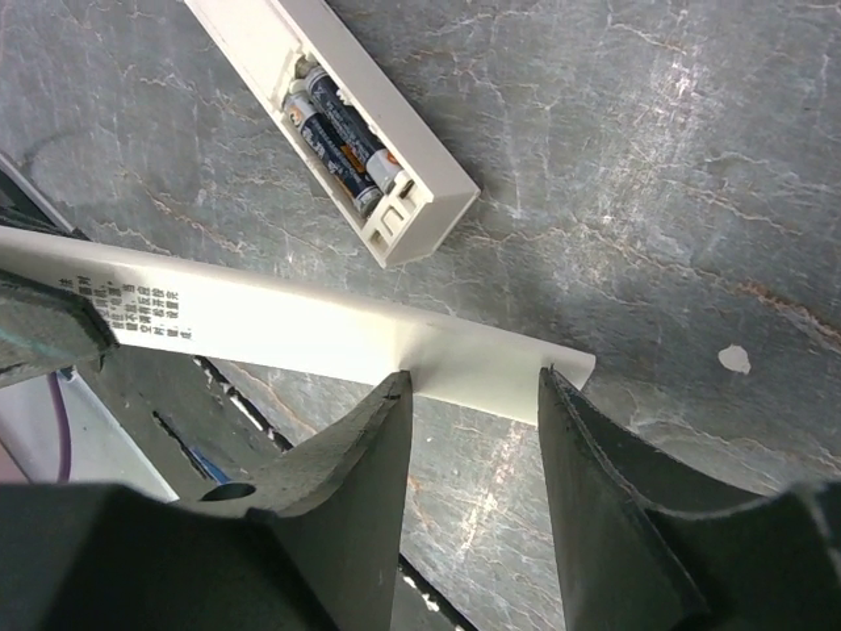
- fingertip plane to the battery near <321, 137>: 6 cm.
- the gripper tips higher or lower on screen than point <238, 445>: Higher.
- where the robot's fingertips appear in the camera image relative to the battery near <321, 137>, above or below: Below.
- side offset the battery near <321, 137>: 4 cm to the left.
